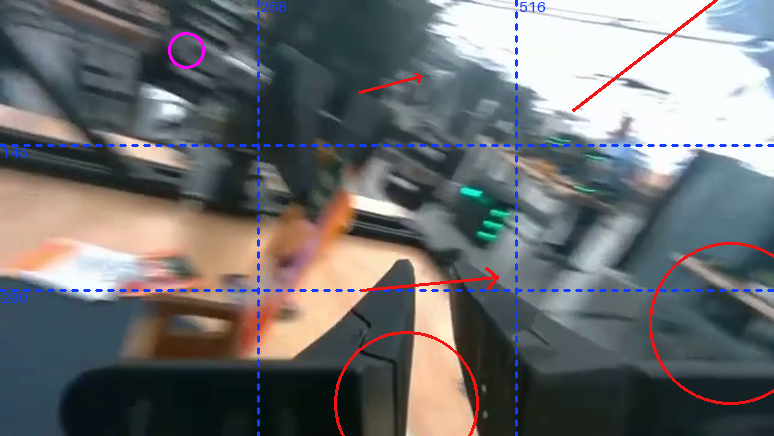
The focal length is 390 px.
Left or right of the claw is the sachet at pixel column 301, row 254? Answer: left
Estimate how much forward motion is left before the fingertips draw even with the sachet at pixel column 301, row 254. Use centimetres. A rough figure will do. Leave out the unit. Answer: 3
